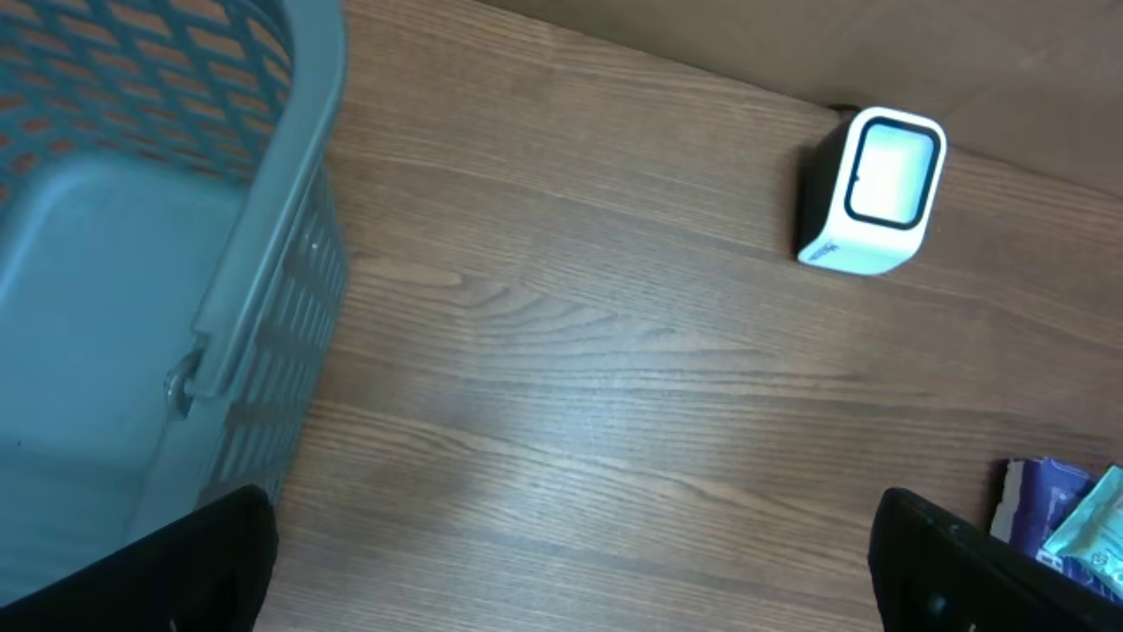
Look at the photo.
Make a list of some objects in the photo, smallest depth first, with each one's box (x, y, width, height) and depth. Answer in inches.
1. blue plastic basket: [0, 0, 347, 604], 16.8 in
2. purple snack packet: [990, 458, 133, 146], 18.5 in

